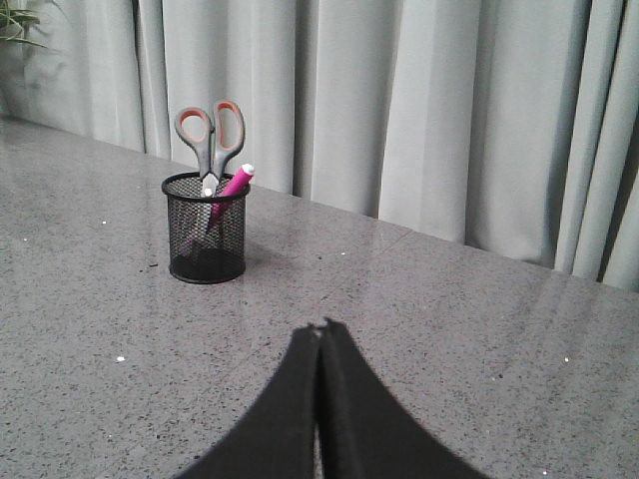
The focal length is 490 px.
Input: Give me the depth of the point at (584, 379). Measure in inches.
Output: 16.2 inches
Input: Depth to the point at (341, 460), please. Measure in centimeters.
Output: 6.5 centimeters
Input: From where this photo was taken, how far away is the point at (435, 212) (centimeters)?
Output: 67.3 centimeters
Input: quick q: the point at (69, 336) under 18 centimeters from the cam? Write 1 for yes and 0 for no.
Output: 0
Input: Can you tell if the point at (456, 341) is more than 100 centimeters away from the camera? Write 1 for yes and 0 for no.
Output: 0
